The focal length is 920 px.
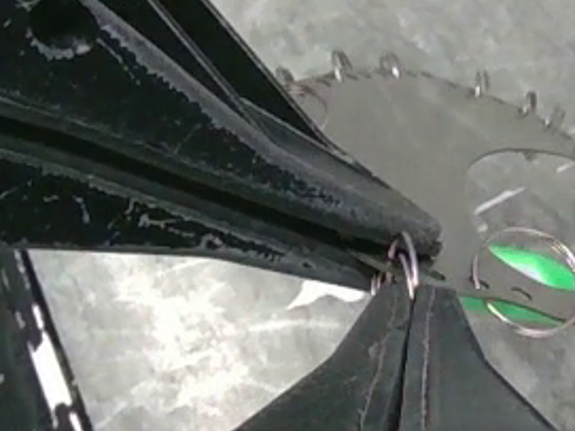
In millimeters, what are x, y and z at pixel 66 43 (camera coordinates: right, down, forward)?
(-28, -23, 128)

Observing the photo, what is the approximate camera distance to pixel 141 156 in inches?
5.50

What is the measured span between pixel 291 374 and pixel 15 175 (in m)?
0.289

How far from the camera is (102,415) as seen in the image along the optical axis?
16.93 inches

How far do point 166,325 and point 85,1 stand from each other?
31.5cm

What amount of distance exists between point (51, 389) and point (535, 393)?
0.215 m

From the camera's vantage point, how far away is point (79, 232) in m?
0.142

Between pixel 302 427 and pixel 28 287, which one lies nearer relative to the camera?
pixel 302 427

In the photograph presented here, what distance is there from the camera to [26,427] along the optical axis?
0.437 m

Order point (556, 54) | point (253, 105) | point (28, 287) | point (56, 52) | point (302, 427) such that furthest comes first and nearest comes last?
point (28, 287) → point (556, 54) → point (253, 105) → point (56, 52) → point (302, 427)

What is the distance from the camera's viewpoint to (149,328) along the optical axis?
432 mm

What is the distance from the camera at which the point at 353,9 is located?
0.438 metres

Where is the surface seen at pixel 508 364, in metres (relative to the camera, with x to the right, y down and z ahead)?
(0.094, 0.063, 0.385)

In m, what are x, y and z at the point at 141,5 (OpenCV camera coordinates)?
(-0.024, -0.036, 0.163)

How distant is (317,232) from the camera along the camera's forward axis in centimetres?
16.0

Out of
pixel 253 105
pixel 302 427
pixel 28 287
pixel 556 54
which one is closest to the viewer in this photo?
pixel 302 427

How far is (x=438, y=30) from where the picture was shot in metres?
0.425

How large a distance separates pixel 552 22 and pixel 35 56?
13.04 inches

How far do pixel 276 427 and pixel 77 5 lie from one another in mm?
65

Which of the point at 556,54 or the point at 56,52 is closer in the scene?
the point at 56,52

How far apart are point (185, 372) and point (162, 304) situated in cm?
3.3

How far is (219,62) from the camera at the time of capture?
18.2 cm
